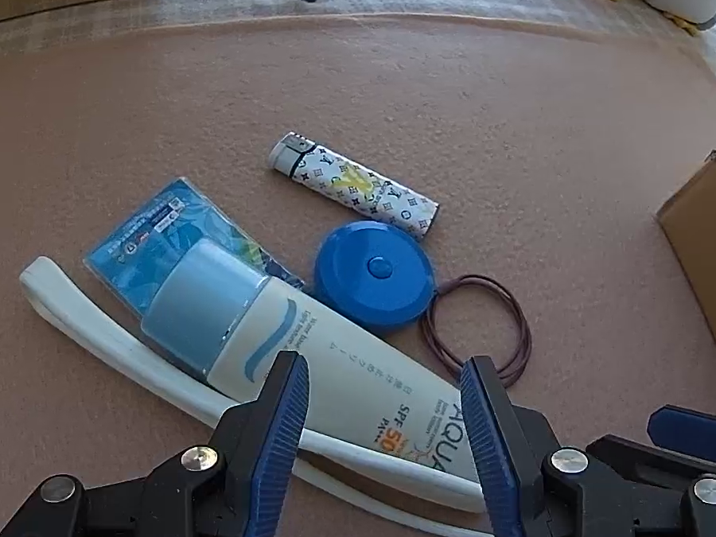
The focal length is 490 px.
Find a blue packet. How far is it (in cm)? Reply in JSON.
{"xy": [160, 242], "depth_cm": 18.6}
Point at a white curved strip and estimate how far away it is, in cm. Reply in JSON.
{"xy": [118, 345], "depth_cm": 14.9}
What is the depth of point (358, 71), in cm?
28.1
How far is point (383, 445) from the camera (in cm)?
15.1
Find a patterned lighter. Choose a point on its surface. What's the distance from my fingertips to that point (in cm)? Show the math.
Where the fingertips would meet: pixel (384, 364), depth ≈ 13.1 cm
Patterned lighter: pixel (353, 188), depth ≈ 22.2 cm
Forward = object depth - fingertip depth = 22.2 - 13.1 = 9.1 cm
Right of the fingertips ≈ -1.4 cm
Down from the fingertips ≈ -5.7 cm
Total distance = √(forward² + right² + down²) = √(9.1² + (-1.4)² + (-5.7)²) = 10.8 cm
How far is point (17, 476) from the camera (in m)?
0.13
